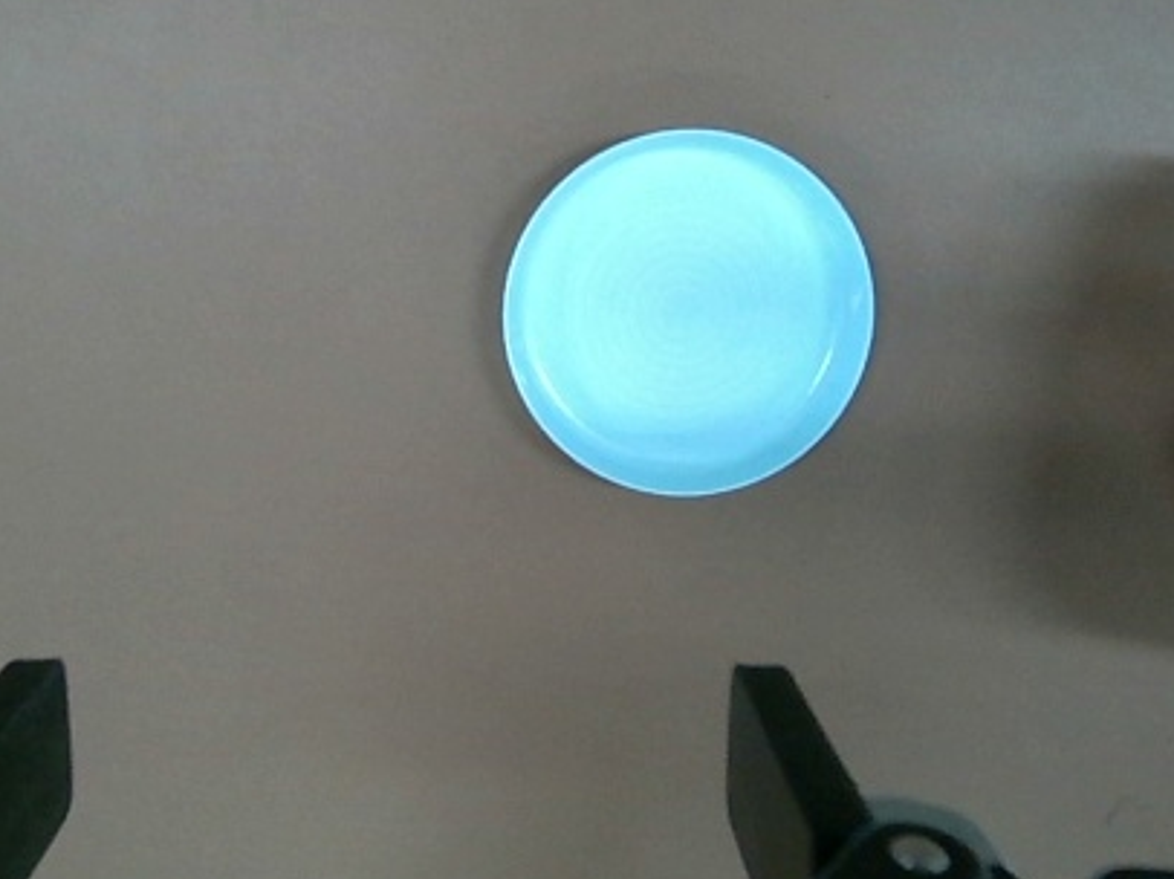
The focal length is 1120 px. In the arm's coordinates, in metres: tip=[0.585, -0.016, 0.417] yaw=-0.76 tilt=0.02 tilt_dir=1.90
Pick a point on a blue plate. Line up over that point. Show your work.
Blue plate: pixel (686, 290)
Spot straight below the gripper: (462, 359)
Error right in the image ≈ 0.115 m
Error up in the image ≈ 0.034 m
Image right, in the arm's axes = (cos(yaw), sin(yaw)) = (cos(-0.76), sin(-0.76)) = (0.725, -0.689)
Image up, in the arm's axes = (-sin(yaw), cos(yaw)) = (0.689, 0.725)
Move = error right · image right + error up · image up = 0.115 · (0.725, -0.689) + 0.034 · (0.689, 0.725) = (0.107, -0.055) m
New position = tip + move = (0.585, -0.016) + (0.107, -0.055) = (0.692, -0.071) m
Length of the move = √(0.107² + (-0.055)²) = 0.120 m
Already lined up (within 0.02 m)? 0.120 ≥ 0.02, so no
